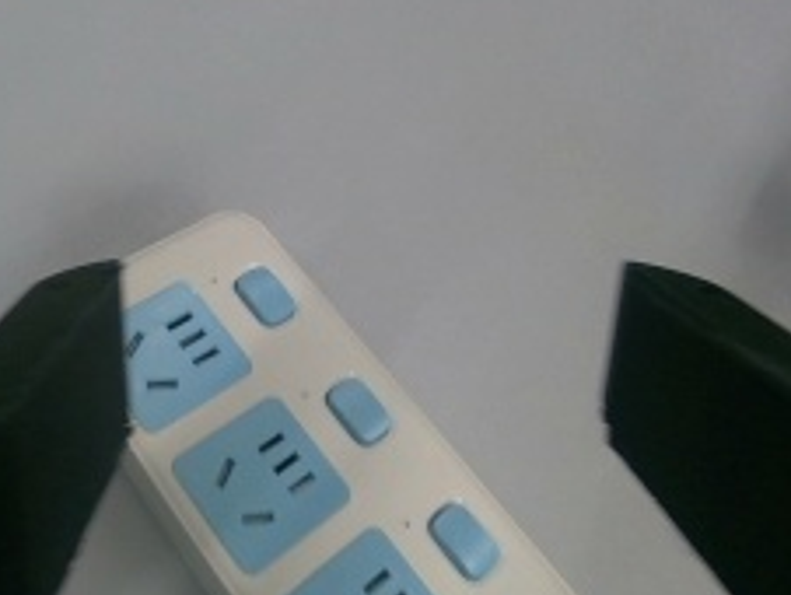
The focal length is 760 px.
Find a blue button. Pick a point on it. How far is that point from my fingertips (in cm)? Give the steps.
Where the fingertips would meet: pixel (366, 313), depth ~ 11.4 cm
Blue button: pixel (474, 551), depth ~ 19.0 cm
Forward = object depth - fingertip depth = 19.0 - 11.4 = 7.6 cm
Right of the fingertips ~ 3.4 cm
Down from the fingertips ~ 6.5 cm
Total distance = sqrt(forward**2 + right**2 + down**2) = sqrt(7.6**2 + 3.4**2 + 6.5**2) = 10.6 cm
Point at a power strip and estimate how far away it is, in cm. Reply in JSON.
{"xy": [376, 575], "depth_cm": 18.2}
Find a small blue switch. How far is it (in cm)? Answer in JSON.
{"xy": [267, 299], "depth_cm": 21.6}
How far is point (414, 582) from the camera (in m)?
0.183
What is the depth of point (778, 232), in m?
0.317
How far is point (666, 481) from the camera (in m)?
0.089
